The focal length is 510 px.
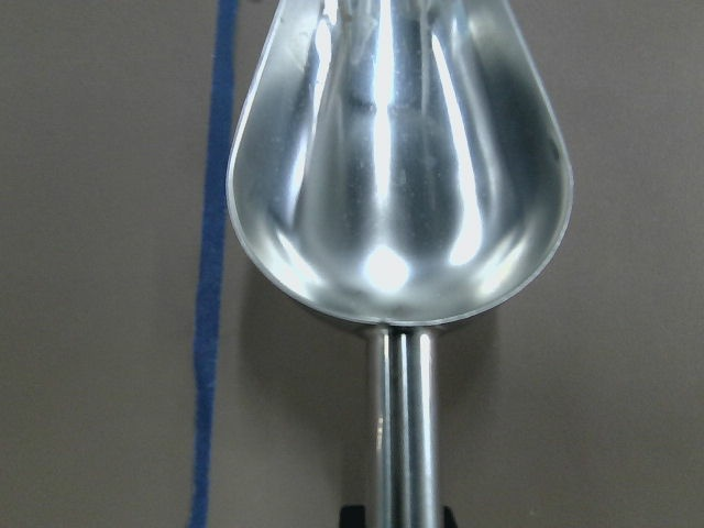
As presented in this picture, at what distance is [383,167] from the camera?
18.5 cm

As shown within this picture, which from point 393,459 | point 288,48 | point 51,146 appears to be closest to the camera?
point 393,459

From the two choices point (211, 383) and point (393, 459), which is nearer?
point (393, 459)

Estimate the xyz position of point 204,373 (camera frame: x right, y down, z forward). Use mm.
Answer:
(-58, 43, 197)

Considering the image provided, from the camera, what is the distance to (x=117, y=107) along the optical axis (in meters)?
0.218

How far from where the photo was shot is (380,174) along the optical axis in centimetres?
18.4

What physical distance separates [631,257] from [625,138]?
0.050 meters

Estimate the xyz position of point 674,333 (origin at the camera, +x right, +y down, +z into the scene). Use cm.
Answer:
(12.4, 2.7, 19.5)

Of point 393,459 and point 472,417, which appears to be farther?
point 472,417

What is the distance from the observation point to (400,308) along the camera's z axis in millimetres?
172

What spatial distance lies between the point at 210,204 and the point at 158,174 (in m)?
0.026

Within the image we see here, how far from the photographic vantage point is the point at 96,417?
7.67 inches

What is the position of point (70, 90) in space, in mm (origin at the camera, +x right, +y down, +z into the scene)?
(-122, -74, 220)

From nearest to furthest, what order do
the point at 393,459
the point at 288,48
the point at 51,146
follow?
the point at 393,459 → the point at 288,48 → the point at 51,146

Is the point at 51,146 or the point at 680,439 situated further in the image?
the point at 51,146

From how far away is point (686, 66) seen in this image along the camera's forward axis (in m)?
0.215

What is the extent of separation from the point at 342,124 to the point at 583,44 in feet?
0.376

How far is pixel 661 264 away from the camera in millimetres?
200

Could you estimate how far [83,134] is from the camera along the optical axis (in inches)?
8.50

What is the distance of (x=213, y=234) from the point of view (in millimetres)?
207

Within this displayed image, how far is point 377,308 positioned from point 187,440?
9.0cm

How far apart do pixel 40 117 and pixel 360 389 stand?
7.01 inches

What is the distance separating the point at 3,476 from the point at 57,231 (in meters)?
0.096
